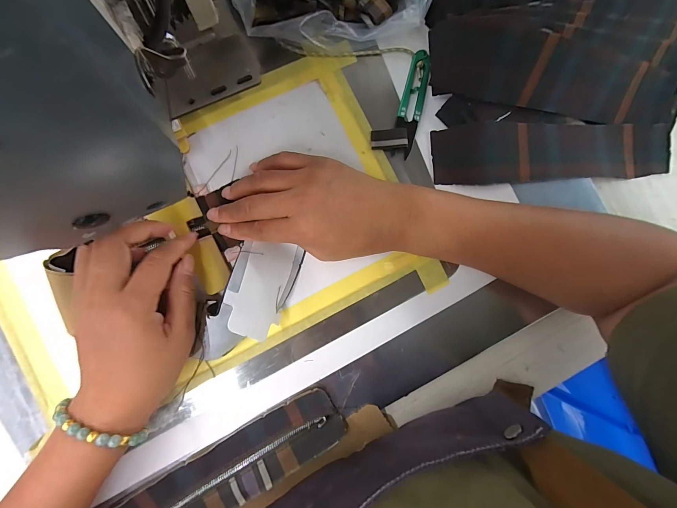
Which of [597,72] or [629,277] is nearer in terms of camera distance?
[629,277]

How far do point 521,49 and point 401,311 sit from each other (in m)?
0.251

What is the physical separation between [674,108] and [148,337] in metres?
0.560

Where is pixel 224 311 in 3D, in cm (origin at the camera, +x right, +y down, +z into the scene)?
(-8.3, 4.2, 21.7)

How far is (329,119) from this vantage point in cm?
29.0

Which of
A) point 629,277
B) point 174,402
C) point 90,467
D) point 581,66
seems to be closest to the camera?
point 90,467

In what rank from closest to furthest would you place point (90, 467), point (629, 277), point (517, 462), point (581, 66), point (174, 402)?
point (517, 462)
point (90, 467)
point (629, 277)
point (174, 402)
point (581, 66)

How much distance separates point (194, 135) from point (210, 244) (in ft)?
0.341

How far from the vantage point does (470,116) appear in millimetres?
287

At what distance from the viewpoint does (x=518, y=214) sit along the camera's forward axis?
0.239m

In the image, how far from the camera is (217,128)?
0.921 feet

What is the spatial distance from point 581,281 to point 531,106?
174 mm

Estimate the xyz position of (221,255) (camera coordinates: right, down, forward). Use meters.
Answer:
(-0.105, 0.001, 0.267)

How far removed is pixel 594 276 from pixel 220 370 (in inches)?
12.41

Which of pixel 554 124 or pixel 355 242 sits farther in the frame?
pixel 554 124

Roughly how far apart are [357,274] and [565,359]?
231 millimetres

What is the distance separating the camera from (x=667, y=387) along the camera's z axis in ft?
0.613

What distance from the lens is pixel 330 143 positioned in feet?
0.948

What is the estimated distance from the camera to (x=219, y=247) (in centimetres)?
26.7

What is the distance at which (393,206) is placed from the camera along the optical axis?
0.781 ft

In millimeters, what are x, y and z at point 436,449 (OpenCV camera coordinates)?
(59, 118, 181)

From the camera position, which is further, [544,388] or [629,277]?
[544,388]

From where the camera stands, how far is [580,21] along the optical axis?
25.8cm
